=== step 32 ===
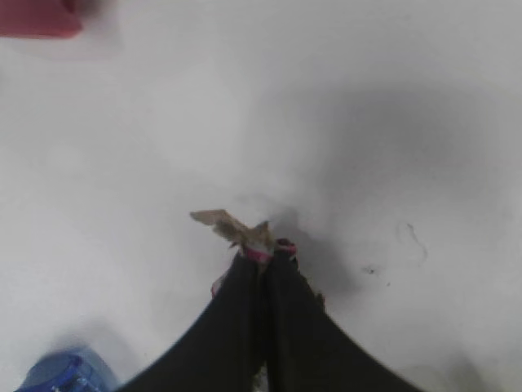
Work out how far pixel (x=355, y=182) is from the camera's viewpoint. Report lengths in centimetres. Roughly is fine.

About 12 cm

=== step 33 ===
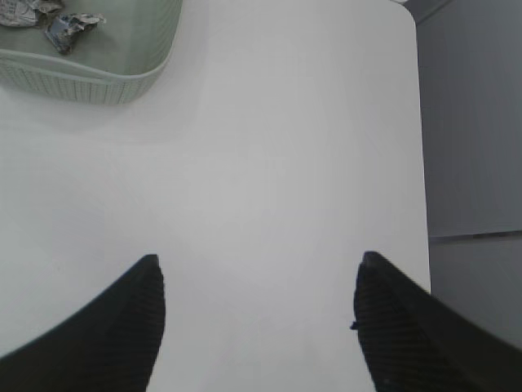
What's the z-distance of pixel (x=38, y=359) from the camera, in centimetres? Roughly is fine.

About 7 cm

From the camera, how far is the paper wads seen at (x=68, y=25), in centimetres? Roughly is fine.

About 33 cm

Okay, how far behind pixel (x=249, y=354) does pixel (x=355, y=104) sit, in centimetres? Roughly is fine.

About 11 cm

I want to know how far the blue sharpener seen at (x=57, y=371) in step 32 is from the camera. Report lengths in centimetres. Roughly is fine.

About 15 cm

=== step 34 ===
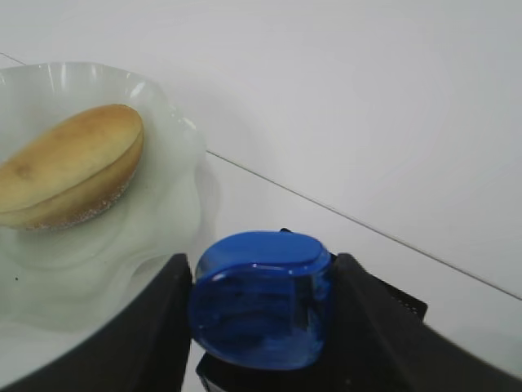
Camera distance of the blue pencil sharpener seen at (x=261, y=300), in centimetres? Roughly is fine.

About 11 cm

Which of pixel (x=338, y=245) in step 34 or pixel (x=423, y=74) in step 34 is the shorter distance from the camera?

Pixel (x=338, y=245) in step 34

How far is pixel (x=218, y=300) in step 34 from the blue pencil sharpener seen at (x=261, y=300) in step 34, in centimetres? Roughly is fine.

About 1 cm

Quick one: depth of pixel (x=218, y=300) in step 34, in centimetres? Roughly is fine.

About 11 cm

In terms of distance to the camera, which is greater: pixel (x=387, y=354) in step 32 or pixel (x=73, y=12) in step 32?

Pixel (x=387, y=354) in step 32

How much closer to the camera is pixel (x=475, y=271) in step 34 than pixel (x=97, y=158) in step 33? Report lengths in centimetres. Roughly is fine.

5 cm

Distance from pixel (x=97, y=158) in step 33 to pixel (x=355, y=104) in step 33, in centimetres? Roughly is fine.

About 29 cm

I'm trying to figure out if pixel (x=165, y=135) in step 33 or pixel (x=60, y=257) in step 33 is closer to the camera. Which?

Pixel (x=60, y=257) in step 33

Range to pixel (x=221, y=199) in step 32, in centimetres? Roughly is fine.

About 13 cm

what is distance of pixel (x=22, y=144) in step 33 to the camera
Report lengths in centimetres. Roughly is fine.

About 33 cm

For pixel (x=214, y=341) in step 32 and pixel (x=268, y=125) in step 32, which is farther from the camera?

Pixel (x=268, y=125) in step 32

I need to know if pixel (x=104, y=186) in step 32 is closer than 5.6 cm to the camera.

Nope

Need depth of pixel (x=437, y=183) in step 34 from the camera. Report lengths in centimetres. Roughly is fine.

About 34 cm

